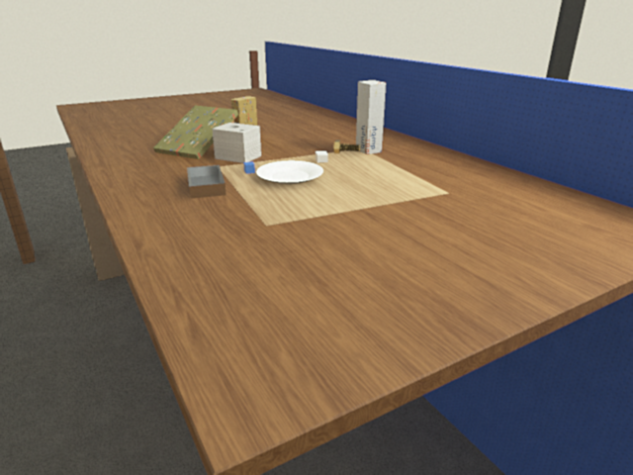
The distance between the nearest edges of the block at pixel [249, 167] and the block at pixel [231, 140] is 62 millimeters.
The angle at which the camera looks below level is 26 deg.
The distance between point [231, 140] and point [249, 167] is 115 millimeters.
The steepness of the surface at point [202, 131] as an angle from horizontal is 23 deg.
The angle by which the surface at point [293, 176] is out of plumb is 86 deg.
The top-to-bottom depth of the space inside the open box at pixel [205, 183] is 21 millimeters.
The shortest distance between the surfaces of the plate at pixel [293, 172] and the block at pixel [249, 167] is 15 millimeters.
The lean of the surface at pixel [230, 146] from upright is 0 deg.
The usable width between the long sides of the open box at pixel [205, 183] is 60 millimeters.
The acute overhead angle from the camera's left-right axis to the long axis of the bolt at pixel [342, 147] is 10 deg.
